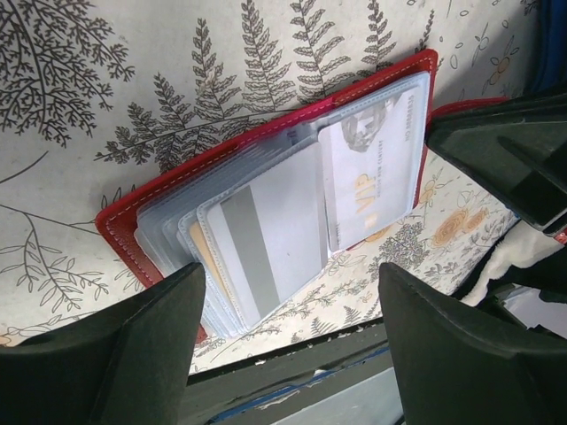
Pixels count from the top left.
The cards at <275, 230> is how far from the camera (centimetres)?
I'd say 16.4 centimetres.
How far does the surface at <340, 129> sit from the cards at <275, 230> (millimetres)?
I get 51 millimetres.
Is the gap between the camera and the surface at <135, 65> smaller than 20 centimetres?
yes
